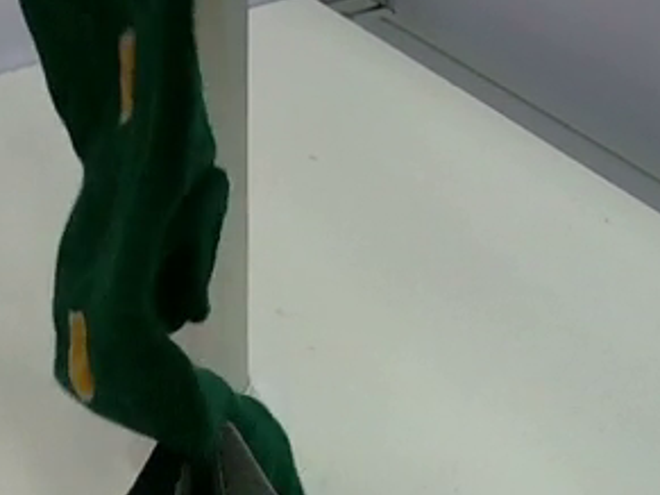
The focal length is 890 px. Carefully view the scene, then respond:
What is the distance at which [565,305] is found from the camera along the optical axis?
474 millimetres

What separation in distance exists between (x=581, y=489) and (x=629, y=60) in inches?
14.70

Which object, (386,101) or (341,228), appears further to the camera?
(386,101)

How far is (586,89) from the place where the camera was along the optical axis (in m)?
0.69

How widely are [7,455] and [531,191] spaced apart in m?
0.34

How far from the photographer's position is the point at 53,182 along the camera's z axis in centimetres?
51.8

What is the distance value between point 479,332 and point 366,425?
3.46 inches

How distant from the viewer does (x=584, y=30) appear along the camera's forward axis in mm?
679

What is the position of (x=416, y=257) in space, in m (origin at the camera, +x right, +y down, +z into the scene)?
(0.045, 0.007, 0.494)

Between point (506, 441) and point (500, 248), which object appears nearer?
point (506, 441)

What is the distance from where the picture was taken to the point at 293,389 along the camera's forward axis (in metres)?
0.41

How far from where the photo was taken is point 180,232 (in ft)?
0.44

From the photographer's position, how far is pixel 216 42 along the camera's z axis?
0.25m

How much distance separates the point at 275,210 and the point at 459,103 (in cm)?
18.3

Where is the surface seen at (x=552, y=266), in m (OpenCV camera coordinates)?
(0.118, 0.012, 0.498)

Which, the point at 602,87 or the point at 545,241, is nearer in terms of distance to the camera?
the point at 545,241

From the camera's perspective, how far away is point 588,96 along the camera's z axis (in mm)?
690
